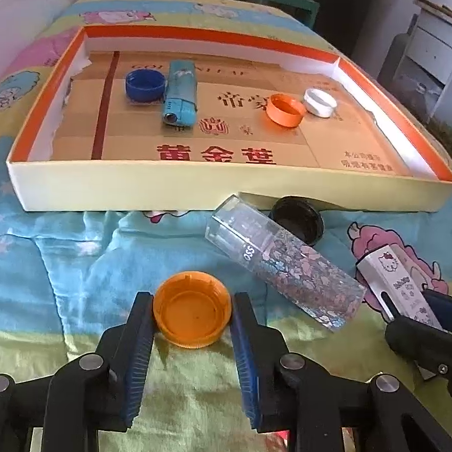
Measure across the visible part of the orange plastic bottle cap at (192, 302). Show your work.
Actual size ≈ 3.1 cm
Opposite edges: (192, 271), (192, 348)
Apparent size = 348 − 271 = 77 px
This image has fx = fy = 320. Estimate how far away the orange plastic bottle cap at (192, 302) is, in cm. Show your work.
Depth = focal length × actual size / apparent size = 320 × 3.1 / 77 = 12.9 cm
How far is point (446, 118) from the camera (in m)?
1.064
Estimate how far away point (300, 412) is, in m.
0.059
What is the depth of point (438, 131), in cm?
106.1
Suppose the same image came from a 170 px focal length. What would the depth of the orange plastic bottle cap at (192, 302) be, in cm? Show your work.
Depth = focal length × actual size / apparent size = 170 × 3.1 / 77 = 6.8 cm
